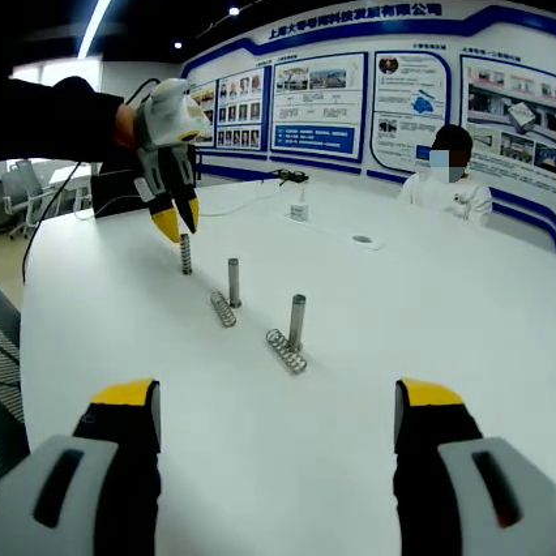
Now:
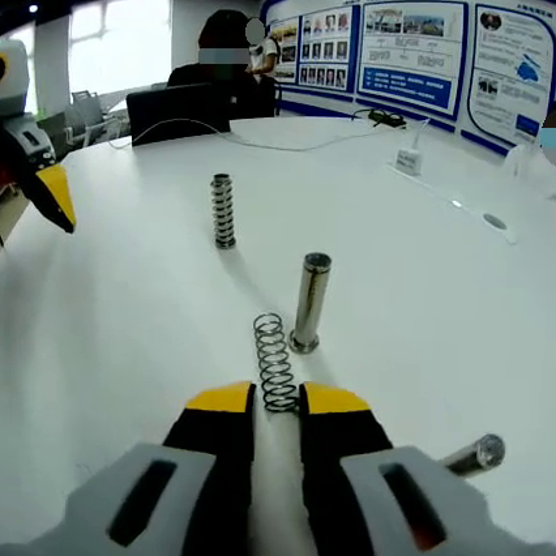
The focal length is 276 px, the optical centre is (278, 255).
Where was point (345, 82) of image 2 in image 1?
[259, 142]
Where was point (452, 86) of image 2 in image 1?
[355, 132]
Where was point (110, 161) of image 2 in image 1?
[79, 230]
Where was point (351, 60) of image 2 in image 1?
[264, 120]
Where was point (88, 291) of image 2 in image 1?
[113, 302]
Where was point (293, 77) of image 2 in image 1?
[211, 141]
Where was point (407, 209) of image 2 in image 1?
[293, 243]
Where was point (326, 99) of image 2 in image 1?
[243, 160]
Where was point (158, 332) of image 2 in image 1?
[162, 310]
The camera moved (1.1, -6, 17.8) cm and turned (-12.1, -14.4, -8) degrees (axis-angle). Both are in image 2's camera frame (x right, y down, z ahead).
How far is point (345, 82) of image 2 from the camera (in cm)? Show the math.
Same point in image 1: (259, 142)
Lens distortion: too large to triangulate
Estimated depth ≈ 246.0 cm
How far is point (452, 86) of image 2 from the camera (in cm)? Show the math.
Same point in image 1: (355, 132)
Lens distortion: too large to triangulate
Estimated depth ≈ 149.8 cm
